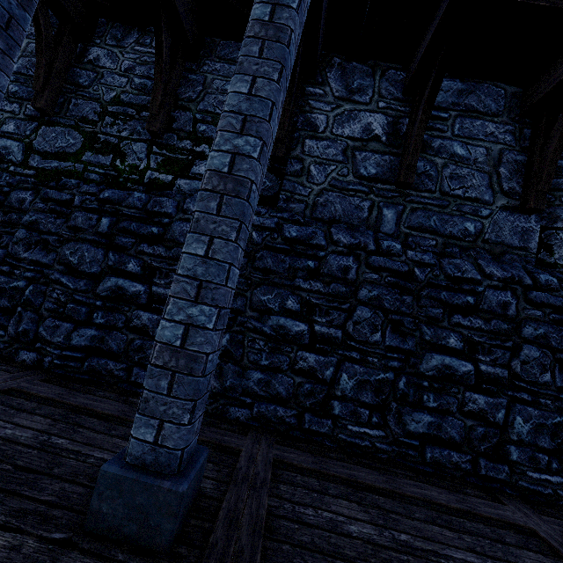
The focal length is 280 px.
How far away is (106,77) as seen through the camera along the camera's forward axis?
4.99 metres

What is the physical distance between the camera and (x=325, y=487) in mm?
2695

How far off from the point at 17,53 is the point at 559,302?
263 inches

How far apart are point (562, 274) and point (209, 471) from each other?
545 centimetres

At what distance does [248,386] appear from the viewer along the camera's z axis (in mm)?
3652

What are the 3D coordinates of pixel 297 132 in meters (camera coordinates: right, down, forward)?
(0.27, -2.45, 4.62)

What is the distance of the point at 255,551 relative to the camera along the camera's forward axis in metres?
1.78

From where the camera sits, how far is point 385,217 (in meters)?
4.41

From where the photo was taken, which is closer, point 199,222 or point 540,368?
point 199,222

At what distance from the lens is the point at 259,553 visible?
1765 millimetres

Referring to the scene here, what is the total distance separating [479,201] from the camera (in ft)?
14.4

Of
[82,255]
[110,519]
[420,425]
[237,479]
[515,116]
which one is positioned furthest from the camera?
[515,116]

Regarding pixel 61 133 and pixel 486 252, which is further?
pixel 61 133

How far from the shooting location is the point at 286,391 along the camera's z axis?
3.64 m

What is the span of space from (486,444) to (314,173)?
439cm

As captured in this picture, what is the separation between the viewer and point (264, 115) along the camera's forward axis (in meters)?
2.02

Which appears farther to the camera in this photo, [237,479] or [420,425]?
[420,425]

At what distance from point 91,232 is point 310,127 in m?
3.81

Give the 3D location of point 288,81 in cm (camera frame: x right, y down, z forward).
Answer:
(5, -163, 230)

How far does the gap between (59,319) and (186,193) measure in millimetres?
2635

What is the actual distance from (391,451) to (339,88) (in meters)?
5.50

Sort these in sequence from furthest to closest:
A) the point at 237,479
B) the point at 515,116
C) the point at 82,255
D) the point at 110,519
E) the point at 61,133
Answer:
1. the point at 61,133
2. the point at 515,116
3. the point at 82,255
4. the point at 237,479
5. the point at 110,519

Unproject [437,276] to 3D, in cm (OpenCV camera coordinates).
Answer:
(222, -7, 401)
